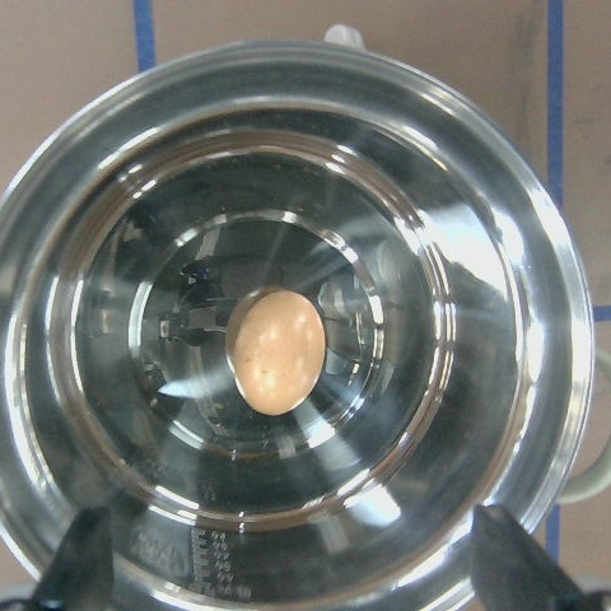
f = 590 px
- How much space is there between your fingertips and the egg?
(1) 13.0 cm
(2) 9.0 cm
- 1
